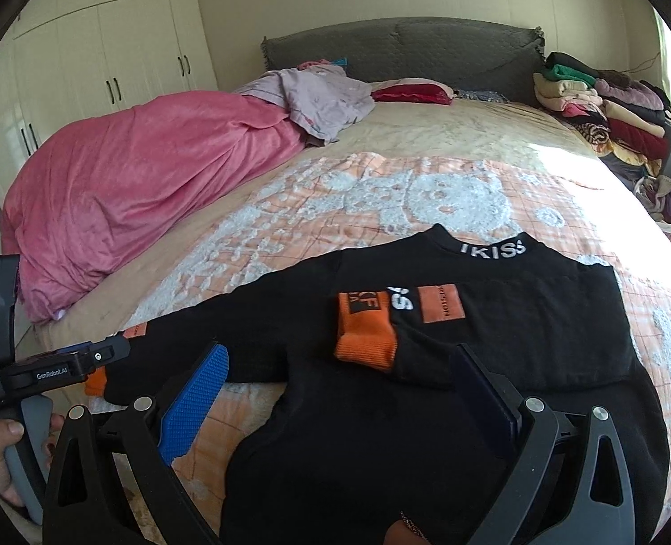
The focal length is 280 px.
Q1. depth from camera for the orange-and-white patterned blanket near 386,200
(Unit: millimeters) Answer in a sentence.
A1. The image puts the orange-and-white patterned blanket near 386,200 at a depth of 459 millimeters.

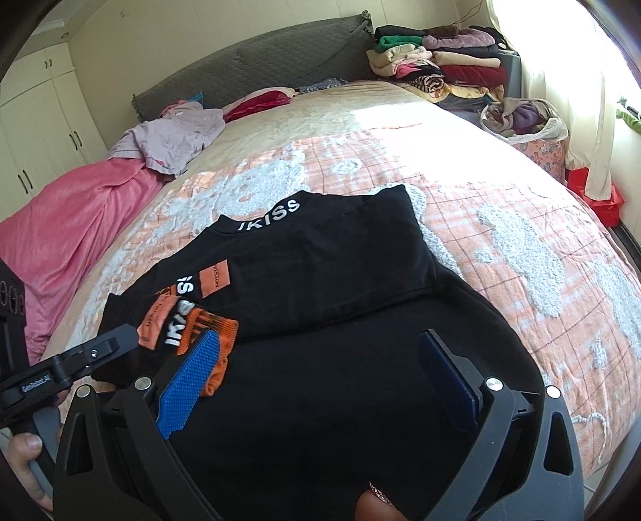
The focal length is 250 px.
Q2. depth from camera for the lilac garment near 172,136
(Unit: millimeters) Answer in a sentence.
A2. The image puts the lilac garment near 172,136 at a depth of 834 millimeters.

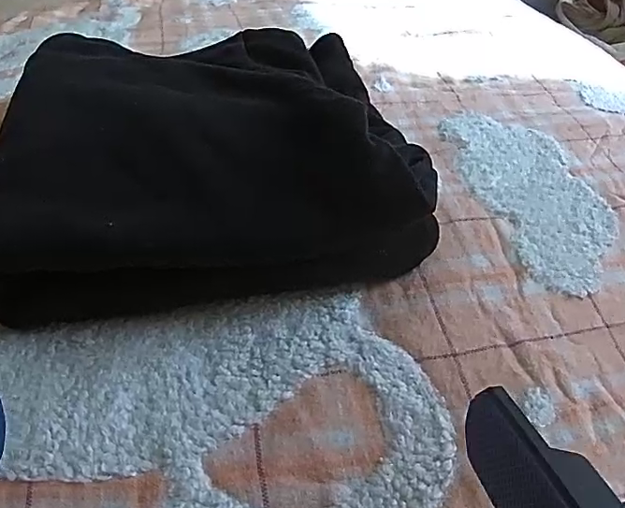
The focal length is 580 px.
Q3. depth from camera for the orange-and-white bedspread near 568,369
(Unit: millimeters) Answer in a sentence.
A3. The image puts the orange-and-white bedspread near 568,369 at a depth of 216 millimeters.

